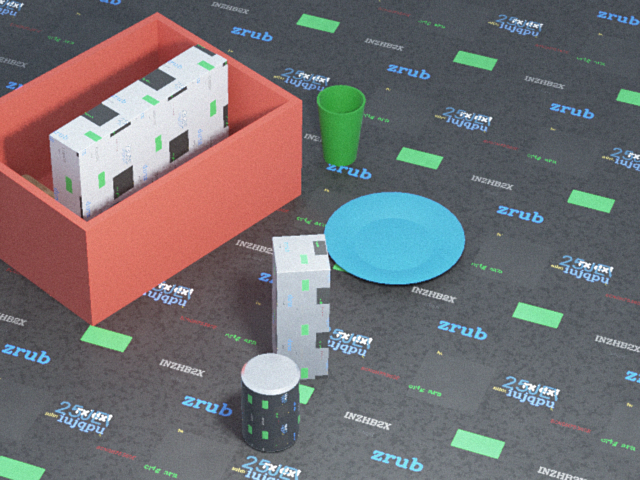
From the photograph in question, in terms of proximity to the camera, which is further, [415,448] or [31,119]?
[31,119]

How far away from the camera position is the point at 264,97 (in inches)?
127.64

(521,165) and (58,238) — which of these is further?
(521,165)

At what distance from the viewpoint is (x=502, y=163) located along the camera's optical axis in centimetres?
337.3

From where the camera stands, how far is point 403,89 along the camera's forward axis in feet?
11.51

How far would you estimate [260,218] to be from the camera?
10.716 ft

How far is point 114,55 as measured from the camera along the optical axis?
3315 mm

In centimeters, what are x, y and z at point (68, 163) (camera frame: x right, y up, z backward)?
(-34.0, 10.4, -309.1)

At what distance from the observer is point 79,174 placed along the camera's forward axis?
3.08 m

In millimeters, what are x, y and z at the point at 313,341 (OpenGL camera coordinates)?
(-8, -132, -2978)

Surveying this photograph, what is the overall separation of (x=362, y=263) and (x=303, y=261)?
291 millimetres

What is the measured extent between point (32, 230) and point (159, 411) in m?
0.32

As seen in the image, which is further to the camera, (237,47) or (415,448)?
(237,47)

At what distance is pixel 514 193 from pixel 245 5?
0.62m

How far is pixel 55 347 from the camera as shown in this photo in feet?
10.05

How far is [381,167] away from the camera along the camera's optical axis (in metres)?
3.36

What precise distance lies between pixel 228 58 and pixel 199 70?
85 millimetres
